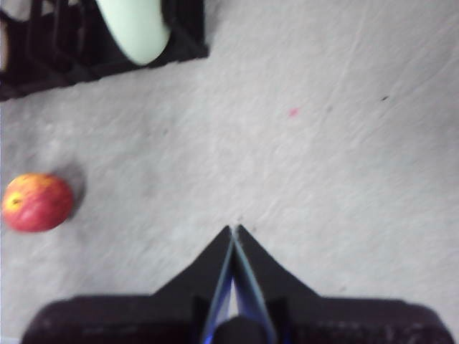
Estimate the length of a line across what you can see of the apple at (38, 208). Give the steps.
True size ≈ 7.1 cm
Edges: (38, 173), (38, 231)
Size in the image = 231 − 173 = 58 px
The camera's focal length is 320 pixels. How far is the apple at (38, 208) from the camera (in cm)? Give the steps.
Distance = focal length × true size ÷ size in the image = 320 × 7.1 ÷ 58 = 39.2 cm
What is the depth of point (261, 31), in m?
0.374
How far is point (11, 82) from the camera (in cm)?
47.3
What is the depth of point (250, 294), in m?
0.091
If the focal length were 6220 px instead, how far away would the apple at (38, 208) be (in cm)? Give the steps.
Distance = focal length × true size ÷ size in the image = 6220 × 7.1 ÷ 58 = 761.4 cm
